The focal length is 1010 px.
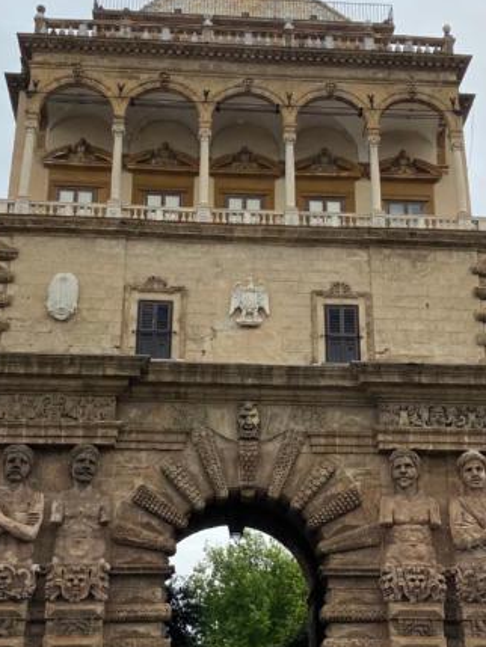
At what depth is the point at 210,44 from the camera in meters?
29.1

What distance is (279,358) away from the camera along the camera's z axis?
25.4m

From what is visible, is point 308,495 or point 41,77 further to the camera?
point 41,77

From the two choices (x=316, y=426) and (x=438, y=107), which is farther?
(x=438, y=107)

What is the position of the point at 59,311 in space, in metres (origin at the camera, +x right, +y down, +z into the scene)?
(-4.60, -0.30, 25.49)

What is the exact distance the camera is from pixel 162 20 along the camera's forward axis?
31.1 m

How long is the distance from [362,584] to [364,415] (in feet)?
13.5

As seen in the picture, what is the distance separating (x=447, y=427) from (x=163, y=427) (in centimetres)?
694

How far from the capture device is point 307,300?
2611cm

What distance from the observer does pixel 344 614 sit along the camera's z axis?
22.8 metres

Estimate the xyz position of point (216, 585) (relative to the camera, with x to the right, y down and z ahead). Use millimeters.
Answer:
(-1239, 12370, 47211)

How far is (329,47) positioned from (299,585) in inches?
1017

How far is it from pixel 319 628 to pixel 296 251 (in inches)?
384

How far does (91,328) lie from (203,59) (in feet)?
29.4

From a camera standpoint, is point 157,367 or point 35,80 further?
point 35,80

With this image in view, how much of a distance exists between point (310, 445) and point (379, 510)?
2280mm

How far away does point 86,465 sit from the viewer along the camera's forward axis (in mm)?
23446

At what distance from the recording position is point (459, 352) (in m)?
25.6

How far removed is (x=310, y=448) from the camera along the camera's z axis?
79.9 feet

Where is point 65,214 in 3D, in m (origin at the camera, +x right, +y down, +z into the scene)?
(-4.69, -2.88, 26.92)

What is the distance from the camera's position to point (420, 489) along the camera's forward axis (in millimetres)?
23893
